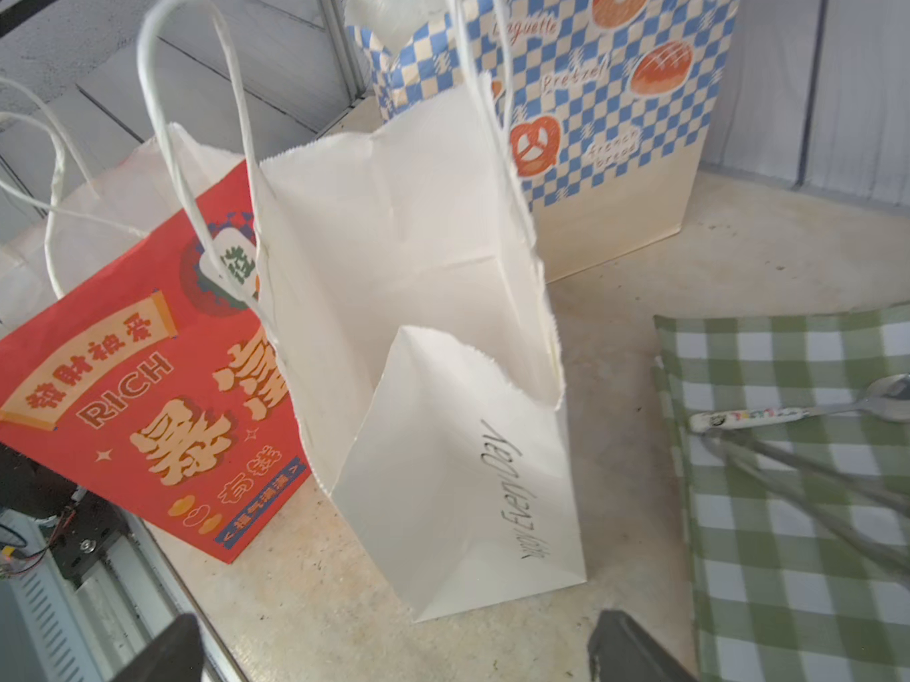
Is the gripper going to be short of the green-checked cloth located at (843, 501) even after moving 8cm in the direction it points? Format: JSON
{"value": true}

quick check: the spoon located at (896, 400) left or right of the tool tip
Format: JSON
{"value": "right"}

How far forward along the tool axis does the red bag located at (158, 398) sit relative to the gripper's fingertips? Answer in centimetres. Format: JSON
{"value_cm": 19}

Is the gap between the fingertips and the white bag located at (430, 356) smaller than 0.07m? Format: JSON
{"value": false}

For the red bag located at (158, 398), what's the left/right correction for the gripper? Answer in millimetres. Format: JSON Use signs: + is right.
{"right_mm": -163}

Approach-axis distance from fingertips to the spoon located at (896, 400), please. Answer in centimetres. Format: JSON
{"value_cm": 22}

